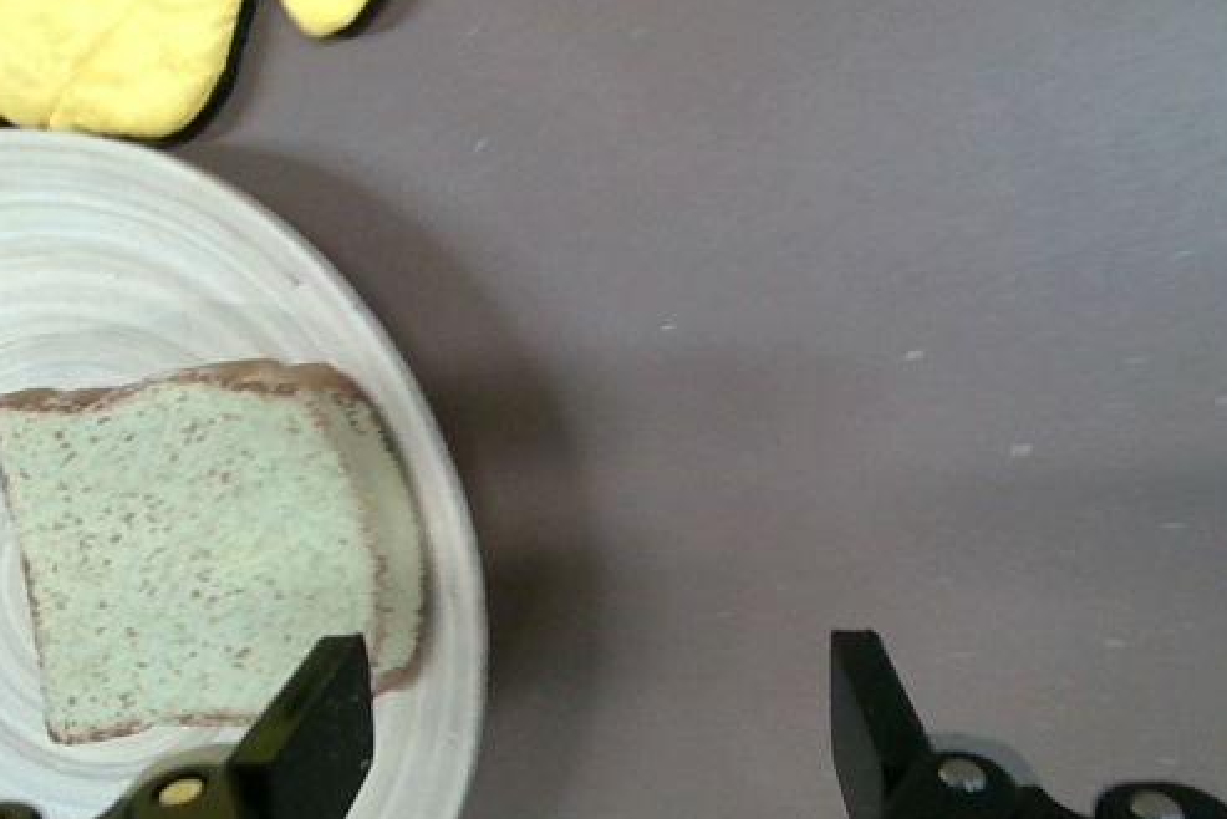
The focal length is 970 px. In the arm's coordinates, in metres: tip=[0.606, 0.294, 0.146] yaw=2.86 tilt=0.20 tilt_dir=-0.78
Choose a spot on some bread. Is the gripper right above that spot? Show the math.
Bread: at (187, 548)
Spot straight below the gripper: (703, 499)
Offset right in the image ≈ -0.155 m
Offset up in the image ≈ -0.012 m
Image right, in the arm's axes = (cos(yaw), sin(yaw)) = (cos(2.86), sin(2.86)) = (-0.961, 0.278)
Image up, in the arm's axes = (-sin(yaw), cos(yaw)) = (-0.278, -0.961)
Move = offset right × image right + offset up × image up = -0.155 × (-0.961, 0.278) + (-0.012) × (-0.278, -0.961) = (0.152, -0.032) m
Target = tip + move = (0.606, 0.294) + (0.152, -0.032) = (0.758, 0.262) m
Length of the move = √(0.152² + (-0.032)²) = 0.155 m
Lined up (within 0.02 m)? 0.155 ≥ 0.02, so no
